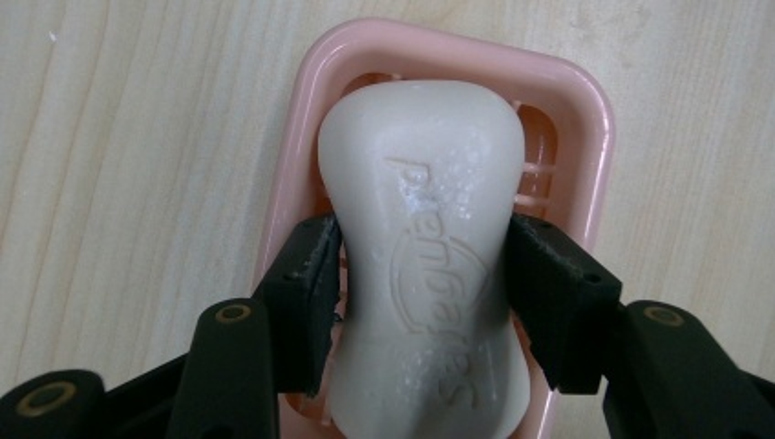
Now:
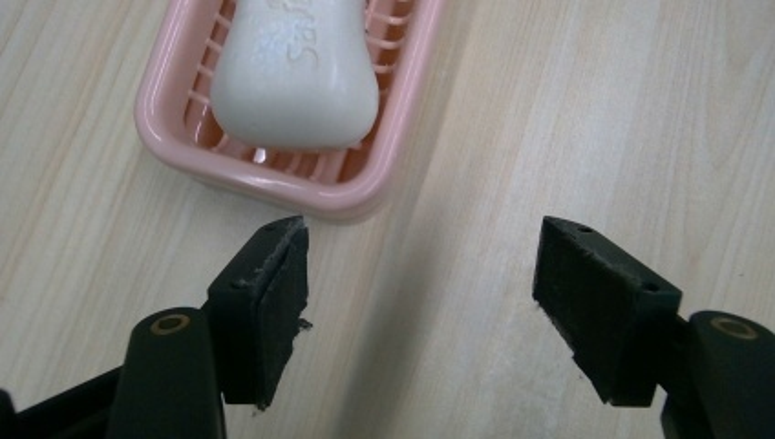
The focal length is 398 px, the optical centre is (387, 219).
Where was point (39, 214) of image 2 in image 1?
out of view
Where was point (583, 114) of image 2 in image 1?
[723, 290]
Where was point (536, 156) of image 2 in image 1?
hidden
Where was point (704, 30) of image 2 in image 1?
out of view
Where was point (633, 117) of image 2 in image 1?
out of view
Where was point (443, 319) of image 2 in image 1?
out of view
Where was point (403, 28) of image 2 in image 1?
hidden
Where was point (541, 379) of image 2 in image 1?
out of view
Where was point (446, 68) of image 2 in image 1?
hidden
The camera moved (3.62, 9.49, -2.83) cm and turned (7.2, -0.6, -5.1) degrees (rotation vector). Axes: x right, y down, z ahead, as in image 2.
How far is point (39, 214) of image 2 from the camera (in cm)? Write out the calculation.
In image 1: out of view, so can't triangulate
Depth ~ 15.1 cm
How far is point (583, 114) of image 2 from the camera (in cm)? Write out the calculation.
In image 1: (723, 290)
Lens distortion: small
Without the rotation = (723, 290) rotated by (-7.2, 0.6, 5.1) degrees = (732, 376)
Shift in y = 376 - 114 = 262 px
Pixels from centre = 376 - 219 = 157 px
Depth = (focal length * move down - pixels from centre * move ahead) / shift = (398 * 9.49 - 157 * (-2.83)) / 262 = (3777.02 - (-444.31)) / 262 = 4221.33 / 262 = 16.1 cm
